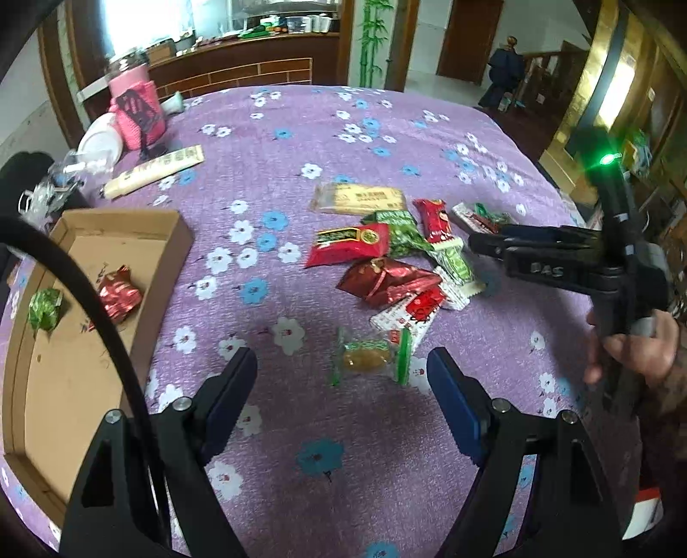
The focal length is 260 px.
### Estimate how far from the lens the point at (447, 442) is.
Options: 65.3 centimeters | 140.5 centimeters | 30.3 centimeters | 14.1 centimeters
14.1 centimeters

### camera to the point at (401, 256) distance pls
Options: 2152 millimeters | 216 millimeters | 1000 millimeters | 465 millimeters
216 millimeters

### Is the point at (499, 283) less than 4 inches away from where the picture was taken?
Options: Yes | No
No

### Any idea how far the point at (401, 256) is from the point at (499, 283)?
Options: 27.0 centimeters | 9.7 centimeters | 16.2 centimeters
9.7 centimeters

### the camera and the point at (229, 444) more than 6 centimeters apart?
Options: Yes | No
Yes

